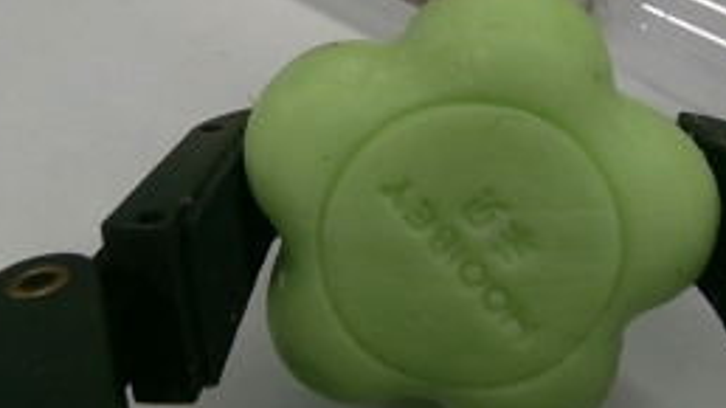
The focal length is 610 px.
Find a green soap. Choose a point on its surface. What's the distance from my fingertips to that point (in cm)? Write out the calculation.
Where the fingertips would meet: pixel (463, 164), depth ≈ 11.2 cm
Green soap: pixel (488, 201), depth ≈ 6.8 cm
Forward = object depth − fingertip depth = 6.8 − 11.2 = -4.4 cm
Right of the fingertips ≈ -0.1 cm
Down from the fingertips ≈ 0.1 cm
Distance = √(forward² + right² + down²) = √((-4.4)² + (-0.1)² + 0.1²) = 4.4 cm
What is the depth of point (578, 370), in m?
0.071
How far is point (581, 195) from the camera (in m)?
0.067
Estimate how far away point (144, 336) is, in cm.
6.7
